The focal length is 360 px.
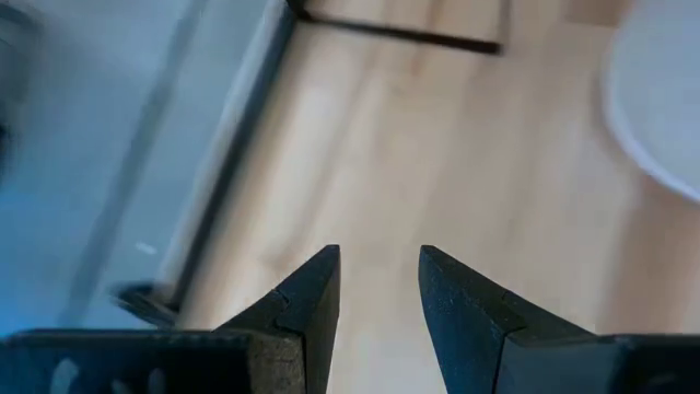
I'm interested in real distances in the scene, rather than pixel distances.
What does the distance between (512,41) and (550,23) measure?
0.030 m

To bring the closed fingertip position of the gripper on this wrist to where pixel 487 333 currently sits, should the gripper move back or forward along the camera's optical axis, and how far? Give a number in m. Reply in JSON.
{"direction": "back", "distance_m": 0.044}

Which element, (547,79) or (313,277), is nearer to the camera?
(313,277)

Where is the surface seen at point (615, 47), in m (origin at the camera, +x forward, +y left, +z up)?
(0.248, -0.186, 0.108)

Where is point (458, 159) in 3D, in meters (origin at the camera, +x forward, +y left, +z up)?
(0.289, -0.087, 0.033)

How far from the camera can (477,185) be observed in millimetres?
281

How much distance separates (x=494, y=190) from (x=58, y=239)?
1874 millimetres

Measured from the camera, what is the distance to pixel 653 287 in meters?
0.231

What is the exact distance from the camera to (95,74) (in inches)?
63.82

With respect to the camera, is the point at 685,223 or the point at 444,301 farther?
the point at 685,223

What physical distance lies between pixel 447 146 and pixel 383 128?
0.196ft

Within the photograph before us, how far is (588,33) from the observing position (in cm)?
27.0

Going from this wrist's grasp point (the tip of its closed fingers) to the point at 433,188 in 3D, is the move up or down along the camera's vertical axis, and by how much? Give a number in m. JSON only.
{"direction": "up", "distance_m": 0.028}

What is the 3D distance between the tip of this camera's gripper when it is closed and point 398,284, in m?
0.189

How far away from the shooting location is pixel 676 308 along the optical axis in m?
0.225

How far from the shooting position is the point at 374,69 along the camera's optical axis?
12.98 inches

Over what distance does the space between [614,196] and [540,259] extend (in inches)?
2.62

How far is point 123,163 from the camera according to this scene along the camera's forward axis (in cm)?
144.0

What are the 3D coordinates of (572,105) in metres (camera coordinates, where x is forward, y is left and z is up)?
(0.266, -0.167, 0.072)

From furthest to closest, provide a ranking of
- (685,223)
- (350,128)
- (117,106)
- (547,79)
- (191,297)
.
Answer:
1. (117,106)
2. (191,297)
3. (350,128)
4. (547,79)
5. (685,223)

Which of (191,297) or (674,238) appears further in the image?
(191,297)

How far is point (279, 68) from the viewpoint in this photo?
0.368m

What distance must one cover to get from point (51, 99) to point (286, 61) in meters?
1.966

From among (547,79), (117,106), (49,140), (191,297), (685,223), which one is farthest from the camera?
(49,140)

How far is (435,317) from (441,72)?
0.263 metres

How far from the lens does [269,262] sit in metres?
0.335

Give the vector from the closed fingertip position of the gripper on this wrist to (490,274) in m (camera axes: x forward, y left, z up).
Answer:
(0.157, -0.094, -0.037)
